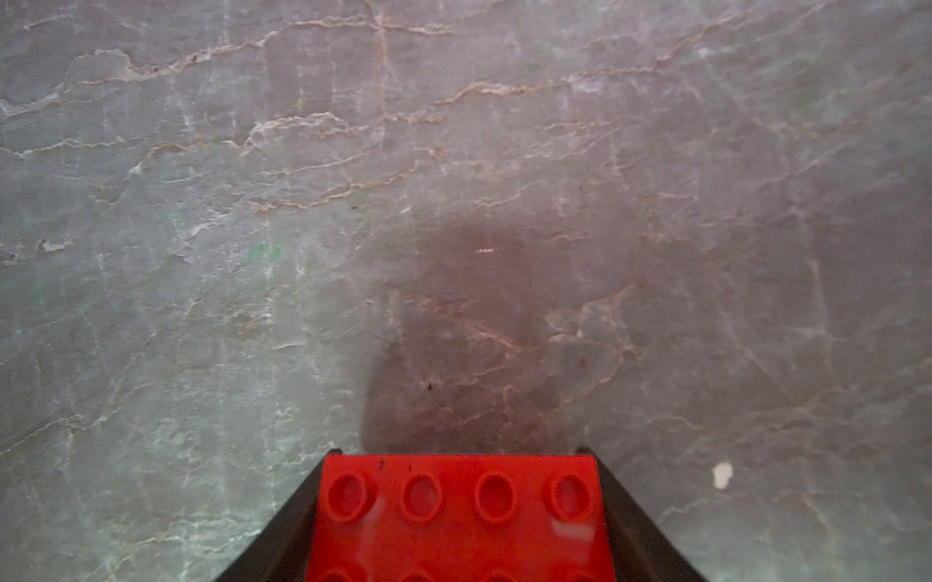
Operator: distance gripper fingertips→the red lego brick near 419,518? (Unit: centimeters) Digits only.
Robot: 2.9
